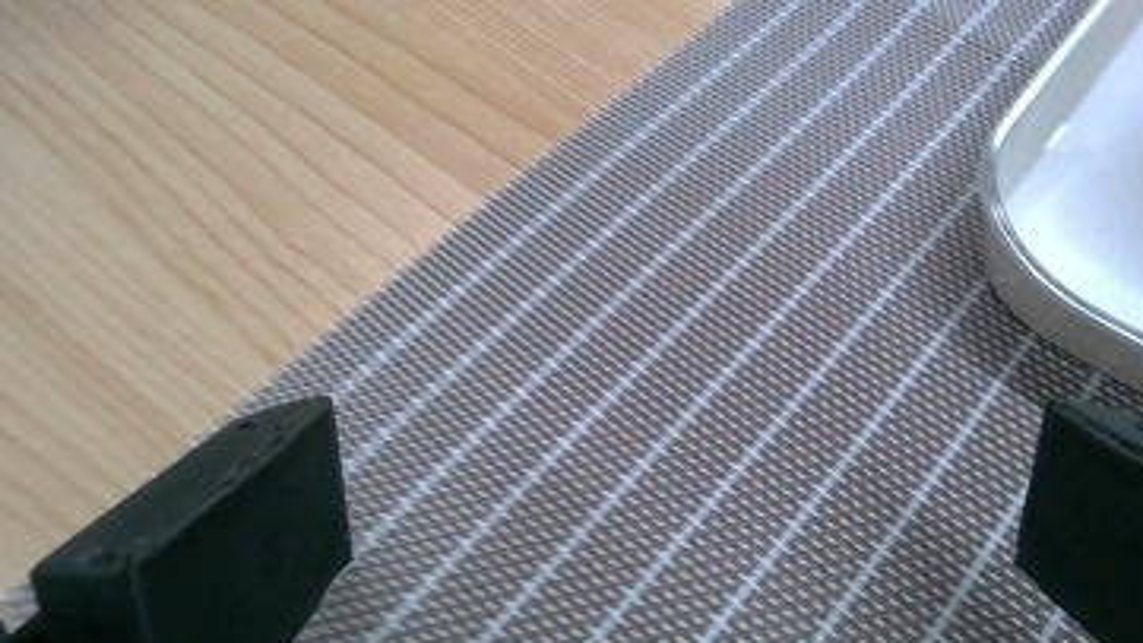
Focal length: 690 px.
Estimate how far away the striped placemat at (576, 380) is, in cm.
12.5
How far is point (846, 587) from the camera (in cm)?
10.7
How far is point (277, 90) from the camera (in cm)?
16.6
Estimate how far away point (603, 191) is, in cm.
14.7
